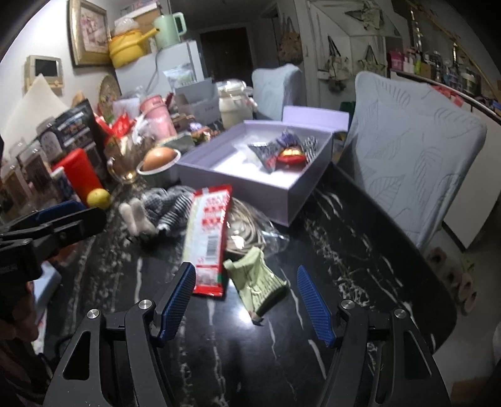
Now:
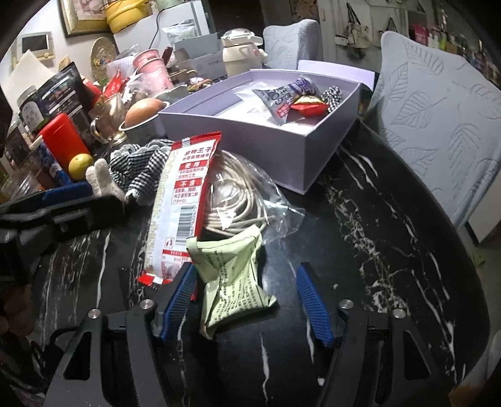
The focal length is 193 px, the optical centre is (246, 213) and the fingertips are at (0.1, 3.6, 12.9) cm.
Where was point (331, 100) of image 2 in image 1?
[309, 151]
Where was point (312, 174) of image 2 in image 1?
[294, 211]
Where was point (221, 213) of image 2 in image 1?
[235, 239]
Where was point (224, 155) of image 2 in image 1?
[234, 201]
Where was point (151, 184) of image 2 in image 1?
[177, 220]
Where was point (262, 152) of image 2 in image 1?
[258, 198]
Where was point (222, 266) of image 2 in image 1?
[247, 274]
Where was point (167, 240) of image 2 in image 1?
[199, 258]
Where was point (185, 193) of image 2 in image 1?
[210, 227]
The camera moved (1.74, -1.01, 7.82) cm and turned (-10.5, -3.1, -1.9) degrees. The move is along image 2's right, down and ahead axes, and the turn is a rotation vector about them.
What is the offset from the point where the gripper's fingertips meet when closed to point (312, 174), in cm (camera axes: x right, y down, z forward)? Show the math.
Same point in image 1: (294, 211)
Lens distortion: small
Corrected for the turn = (294, 211) rotated by (10.5, 3.1, 1.9) degrees = (307, 177)
Disparity in x = 307 - 312 = -5 px, too small to triangulate
Depth ≈ 16.4 cm
Right of the camera ≈ 5.9 cm
Down from the camera ≈ -3.5 cm
From the fingertips = (right, down, depth) - fingertips = (5.9, -3.5, 16.4) - (0.1, 3.6, 12.9) = (5.8, -7.1, 3.5) cm
Between the fingers? no
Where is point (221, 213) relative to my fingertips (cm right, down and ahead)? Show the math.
Same point in image 1: (235, 239)
Lens distortion: small
Corrected for the turn = (235, 239) rotated by (10.5, 3.1, 1.9) degrees = (245, 203)
Disparity in x = 245 - 221 = 24 px
Pixels from centre = 245 - 246 = -1 px
Depth = (focal length × move right - pixels from centre × move ahead) / disparity = (193 × 1.74 - (-1) × 7.82) / 24 = (335.82 - (-7.82)) / 24 = 343.64 / 24 = 14.3 cm
Right of the camera = (x - centre x) × depth / focal length = (221 - 246) × 14.3 / 193 = -1.9 cm
Down from the camera = (y - centre y) × depth / focal length = (213 - 213) × 14.3 / 193 = 0.0 cm
From the fingertips = (right, down, depth) - fingertips = (-1.9, 0.0, 14.3) - (0.1, 3.6, 12.9) = (-2.0, -3.6, 1.4) cm
Between the fingers? no
